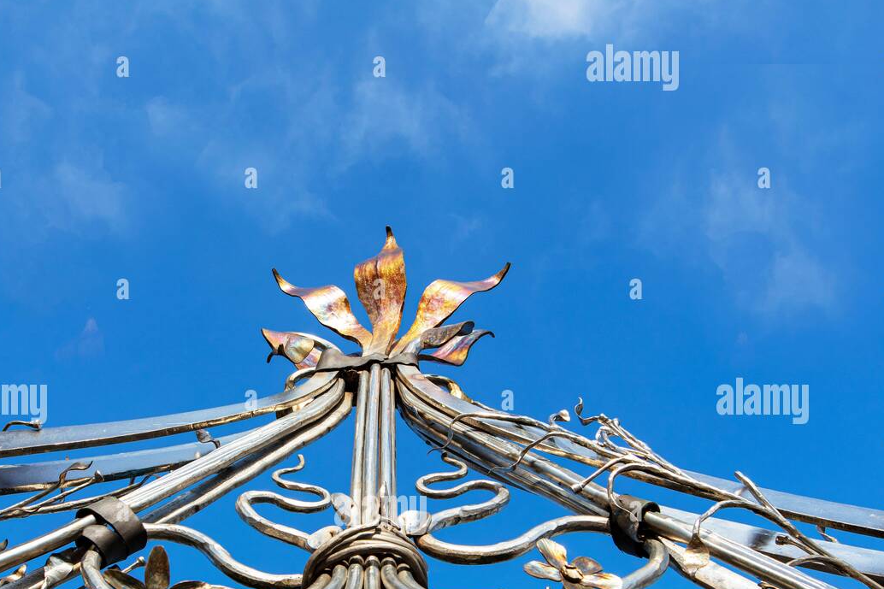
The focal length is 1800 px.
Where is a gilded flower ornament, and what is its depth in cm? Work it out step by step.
Position in the image: (383, 316)
Edge pixels: (262, 330), (502, 279)
Span in pixels = √((502 − 262)² + (330 − 279)²) = 245 px
Physical span ≈ 30.0 cm
Depth = focal length × physical span / span in pixels = 1800 × 30.0 / 245 = 220.4 cm
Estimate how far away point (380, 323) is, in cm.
217.4
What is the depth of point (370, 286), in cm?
222.1
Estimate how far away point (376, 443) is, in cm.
190.7
